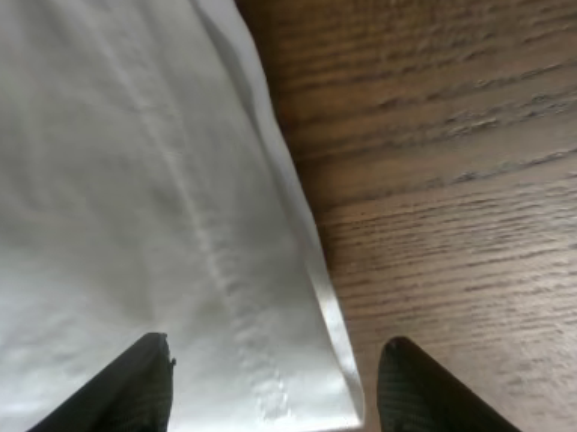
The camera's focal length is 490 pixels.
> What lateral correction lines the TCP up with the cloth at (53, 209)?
Left: 5.4 centimeters.
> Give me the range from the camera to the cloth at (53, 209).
12.0 centimeters.
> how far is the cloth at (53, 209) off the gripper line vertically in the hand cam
Up: 1.5 centimeters.
